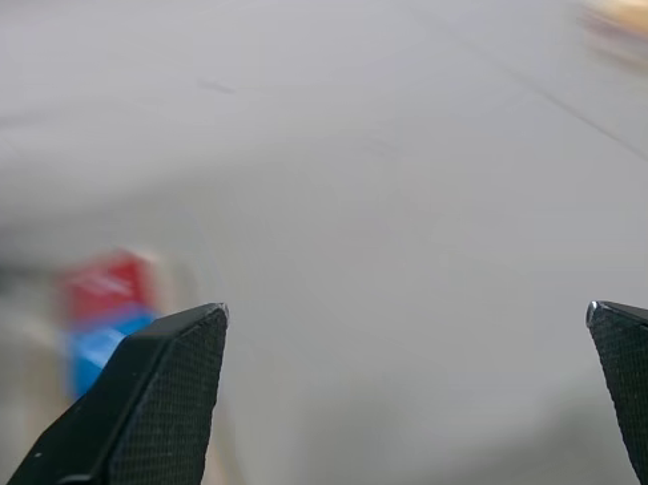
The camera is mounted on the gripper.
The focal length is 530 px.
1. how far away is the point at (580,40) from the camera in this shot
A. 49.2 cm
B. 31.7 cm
B.
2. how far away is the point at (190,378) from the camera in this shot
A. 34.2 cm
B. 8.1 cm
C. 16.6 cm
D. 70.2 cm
B.
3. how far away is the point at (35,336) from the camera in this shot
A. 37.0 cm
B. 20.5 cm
B.
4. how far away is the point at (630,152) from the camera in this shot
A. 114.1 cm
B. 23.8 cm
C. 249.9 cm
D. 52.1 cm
B.
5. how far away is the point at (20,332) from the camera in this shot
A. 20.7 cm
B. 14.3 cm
A.
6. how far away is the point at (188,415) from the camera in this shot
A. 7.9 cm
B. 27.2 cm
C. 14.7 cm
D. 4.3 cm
A.
